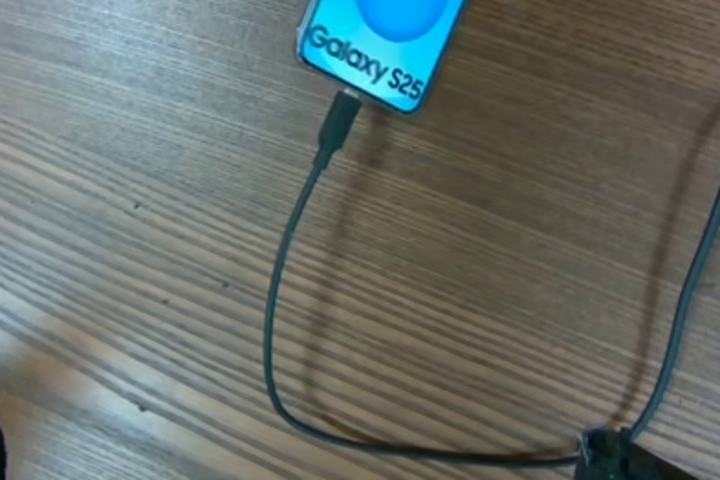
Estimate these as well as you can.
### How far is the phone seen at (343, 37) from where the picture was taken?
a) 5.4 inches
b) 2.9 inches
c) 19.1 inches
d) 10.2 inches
d)

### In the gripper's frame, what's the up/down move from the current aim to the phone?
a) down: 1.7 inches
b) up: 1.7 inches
b)

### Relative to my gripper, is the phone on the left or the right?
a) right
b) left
a)

